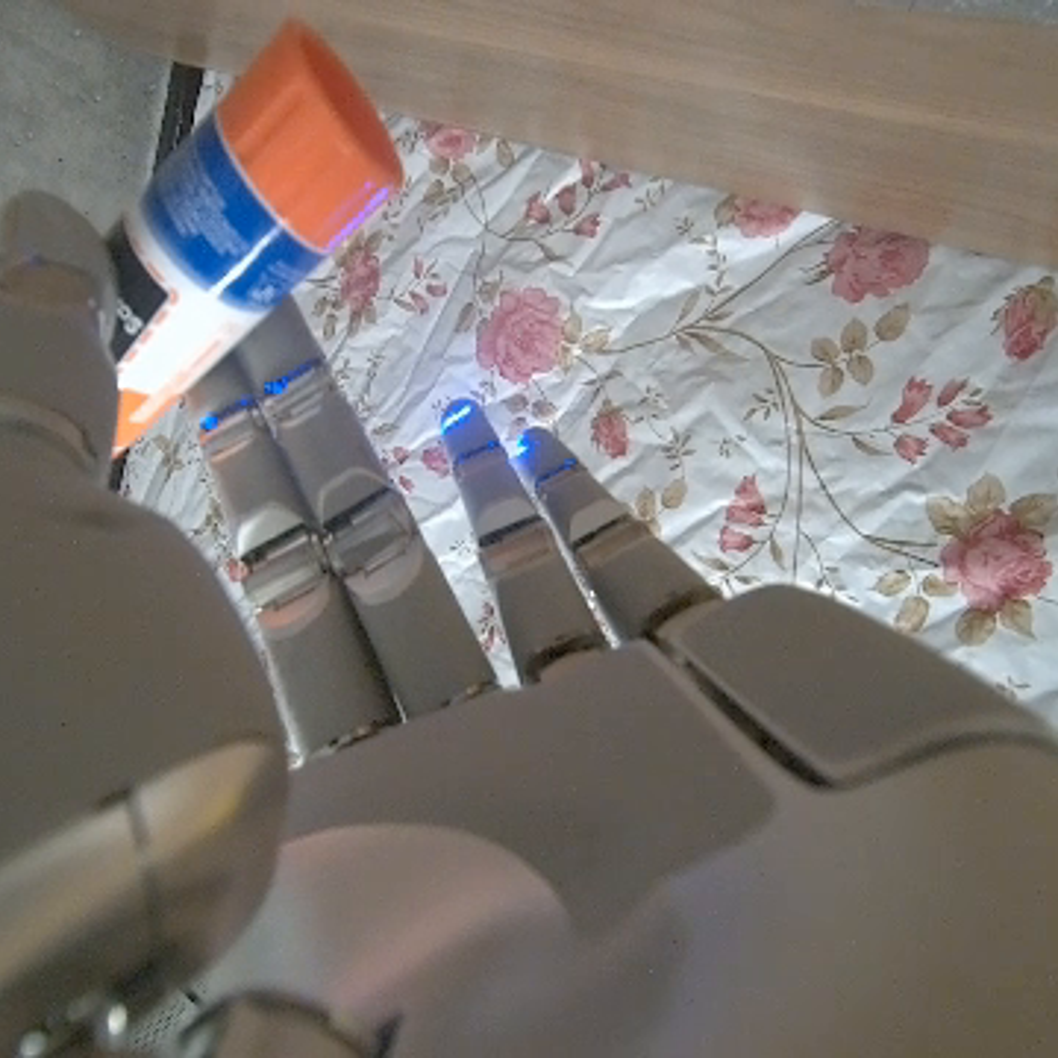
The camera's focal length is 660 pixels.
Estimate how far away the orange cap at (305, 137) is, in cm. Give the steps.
True span ≈ 2.1 cm
Opposite edges: (254, 184), (359, 90)
Span in the image = sqrt((359 - 254)^2 + (184 - 90)^2) = 141 px
Distance from the camera = focal length * true span / span in the image = 660 * 2.1 / 141 = 9.8 cm
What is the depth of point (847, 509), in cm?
46.8
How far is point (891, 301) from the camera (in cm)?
45.9
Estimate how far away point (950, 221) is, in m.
0.41
